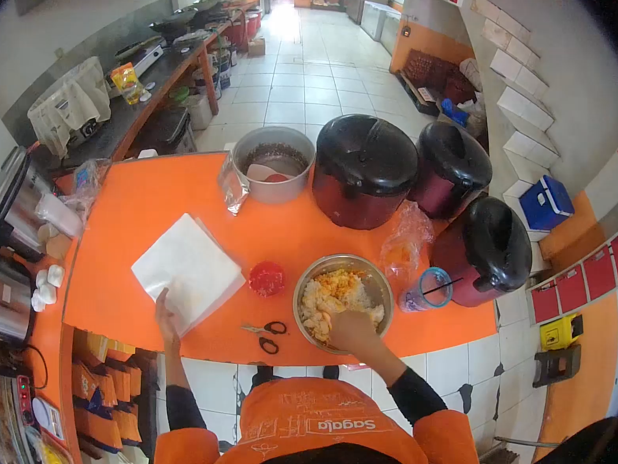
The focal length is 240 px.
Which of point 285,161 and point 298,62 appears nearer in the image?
point 285,161

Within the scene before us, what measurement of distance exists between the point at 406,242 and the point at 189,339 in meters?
0.633

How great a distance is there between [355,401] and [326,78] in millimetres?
3348

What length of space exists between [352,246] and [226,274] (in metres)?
0.368

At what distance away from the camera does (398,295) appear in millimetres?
638

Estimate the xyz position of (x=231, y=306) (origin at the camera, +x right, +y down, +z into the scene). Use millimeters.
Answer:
(-195, 189, 569)

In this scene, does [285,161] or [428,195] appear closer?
[428,195]

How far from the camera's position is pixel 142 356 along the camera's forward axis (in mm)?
976

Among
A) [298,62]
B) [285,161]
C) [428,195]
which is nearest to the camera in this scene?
[428,195]

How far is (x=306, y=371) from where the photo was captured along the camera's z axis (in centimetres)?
126.4

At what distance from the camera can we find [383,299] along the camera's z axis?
1.857 ft

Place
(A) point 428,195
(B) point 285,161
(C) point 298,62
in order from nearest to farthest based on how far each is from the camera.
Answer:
(A) point 428,195
(B) point 285,161
(C) point 298,62

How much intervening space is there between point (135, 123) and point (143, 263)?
0.870 metres

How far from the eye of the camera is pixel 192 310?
1.815 feet

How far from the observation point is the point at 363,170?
0.521m

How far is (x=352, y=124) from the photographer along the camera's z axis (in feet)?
1.787

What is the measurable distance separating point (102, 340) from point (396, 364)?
123.4cm

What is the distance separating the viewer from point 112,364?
0.752 metres

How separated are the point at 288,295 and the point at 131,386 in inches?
43.14

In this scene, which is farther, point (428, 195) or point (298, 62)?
point (298, 62)

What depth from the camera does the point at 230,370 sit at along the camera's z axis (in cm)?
116.4

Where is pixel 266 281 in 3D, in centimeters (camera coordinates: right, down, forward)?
(-10.8, 12.6, 59.9)

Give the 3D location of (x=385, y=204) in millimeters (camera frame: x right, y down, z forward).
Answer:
(198, -72, 603)
